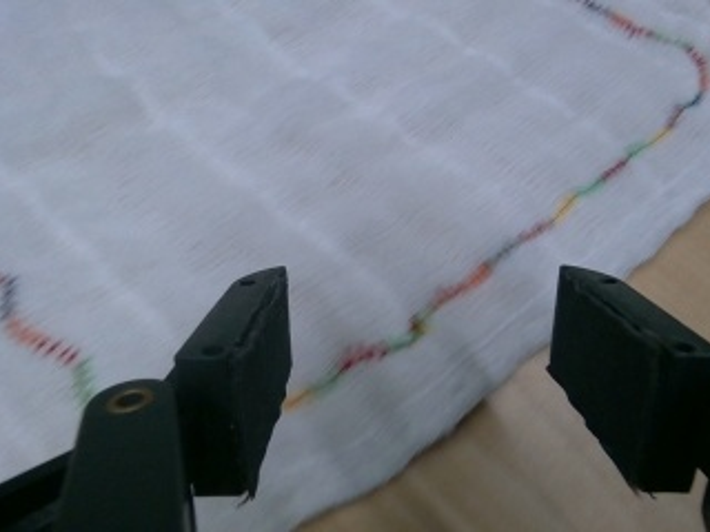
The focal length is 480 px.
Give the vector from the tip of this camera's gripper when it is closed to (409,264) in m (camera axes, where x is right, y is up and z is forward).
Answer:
(0.001, 0.007, 0.031)

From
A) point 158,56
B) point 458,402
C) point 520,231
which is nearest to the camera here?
point 458,402

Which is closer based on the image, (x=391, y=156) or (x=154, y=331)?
(x=154, y=331)

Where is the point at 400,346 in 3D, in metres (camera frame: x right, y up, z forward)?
(0.013, -0.022, 0.132)

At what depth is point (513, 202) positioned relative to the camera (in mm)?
153

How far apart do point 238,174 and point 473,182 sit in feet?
0.246

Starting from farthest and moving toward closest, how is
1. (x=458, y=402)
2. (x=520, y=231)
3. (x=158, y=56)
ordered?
1. (x=158, y=56)
2. (x=520, y=231)
3. (x=458, y=402)

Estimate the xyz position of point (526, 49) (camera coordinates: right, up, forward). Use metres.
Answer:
(0.067, 0.084, 0.184)

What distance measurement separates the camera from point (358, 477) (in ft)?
0.385

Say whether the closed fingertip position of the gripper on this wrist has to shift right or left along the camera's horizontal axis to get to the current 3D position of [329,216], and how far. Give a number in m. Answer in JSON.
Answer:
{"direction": "left", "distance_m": 0.023}

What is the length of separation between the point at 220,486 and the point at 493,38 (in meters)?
0.184

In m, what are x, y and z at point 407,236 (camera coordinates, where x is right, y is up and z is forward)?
(0.016, 0.009, 0.147)

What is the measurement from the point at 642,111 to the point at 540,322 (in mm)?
97

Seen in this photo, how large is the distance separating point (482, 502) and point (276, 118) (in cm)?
13.0

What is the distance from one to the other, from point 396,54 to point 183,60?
3.01 inches

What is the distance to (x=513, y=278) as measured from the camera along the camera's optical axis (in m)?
0.141

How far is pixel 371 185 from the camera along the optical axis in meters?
0.155

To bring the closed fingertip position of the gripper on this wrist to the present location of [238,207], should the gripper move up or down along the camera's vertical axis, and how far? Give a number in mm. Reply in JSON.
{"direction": "up", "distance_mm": 24}

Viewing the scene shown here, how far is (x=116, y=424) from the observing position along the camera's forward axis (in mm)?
61

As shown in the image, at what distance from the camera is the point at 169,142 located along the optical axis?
0.155 metres

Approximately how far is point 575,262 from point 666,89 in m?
0.090

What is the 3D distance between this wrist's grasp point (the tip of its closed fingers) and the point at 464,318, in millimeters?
30

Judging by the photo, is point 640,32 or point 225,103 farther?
point 640,32

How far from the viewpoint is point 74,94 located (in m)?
0.165

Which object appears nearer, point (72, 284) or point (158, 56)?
point (72, 284)

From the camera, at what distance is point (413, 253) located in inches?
5.67

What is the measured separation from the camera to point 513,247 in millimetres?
146
